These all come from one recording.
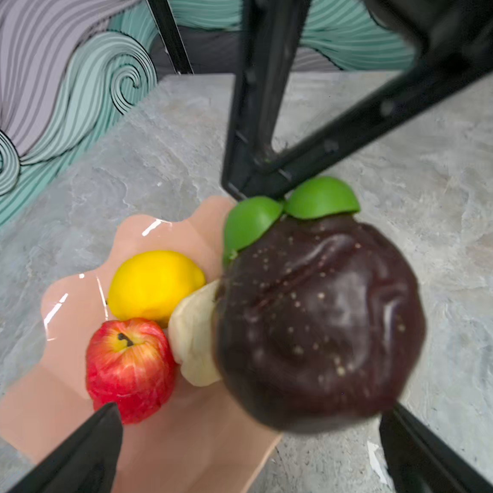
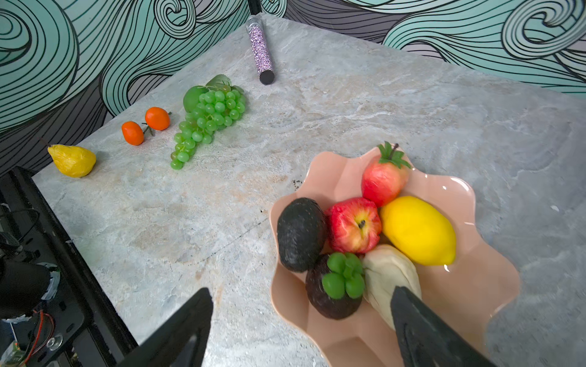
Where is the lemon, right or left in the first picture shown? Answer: left
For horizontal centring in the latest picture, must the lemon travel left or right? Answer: left
